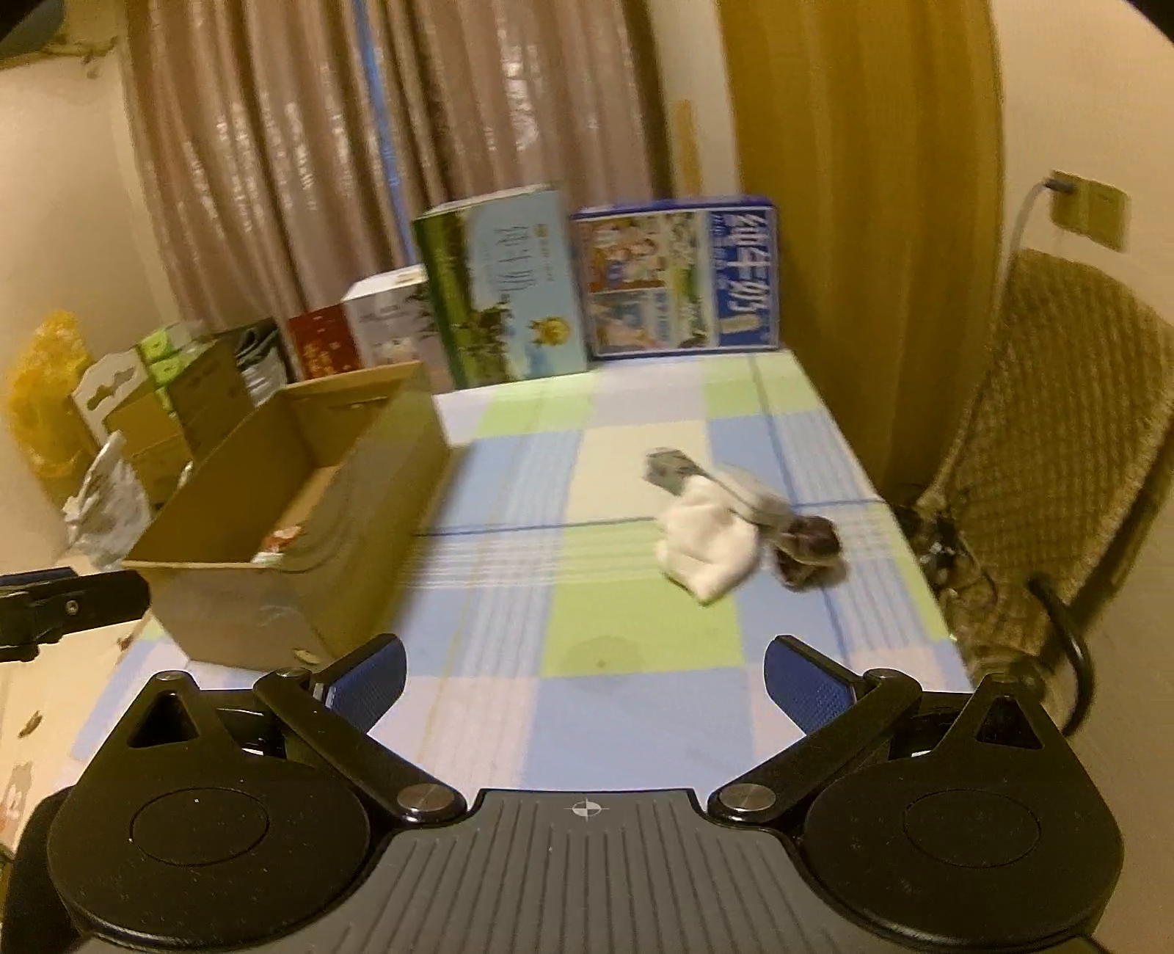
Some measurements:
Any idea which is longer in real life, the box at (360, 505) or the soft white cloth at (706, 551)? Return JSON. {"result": "box"}
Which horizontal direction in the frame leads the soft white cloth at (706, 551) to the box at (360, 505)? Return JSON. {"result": "left"}
